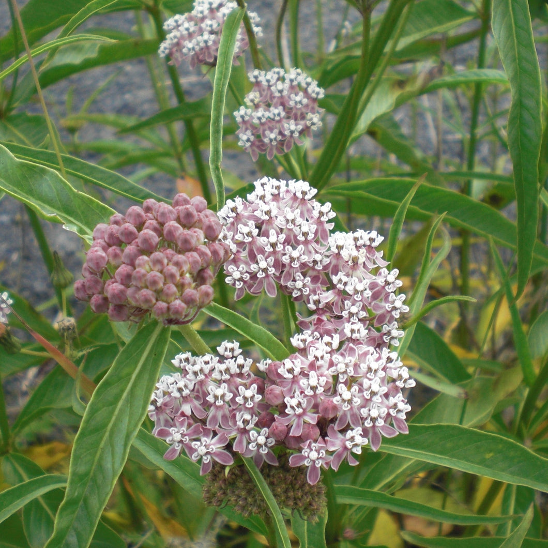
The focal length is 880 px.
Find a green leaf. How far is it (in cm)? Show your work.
Position in the image: (221, 98)
Endpoints: (217, 210), (234, 9)
Size in pixels = √((234 − 217)² + (210 − 9)²) = 202 px
True size ≈ 5.0 cm
Depth = focal length × true size / size in pixels = 880 × 5.0 / 202 = 21.8 cm
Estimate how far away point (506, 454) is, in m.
0.21
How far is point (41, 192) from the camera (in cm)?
20.1
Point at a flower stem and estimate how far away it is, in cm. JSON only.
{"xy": [194, 339], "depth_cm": 21.0}
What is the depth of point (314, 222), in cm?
21.8
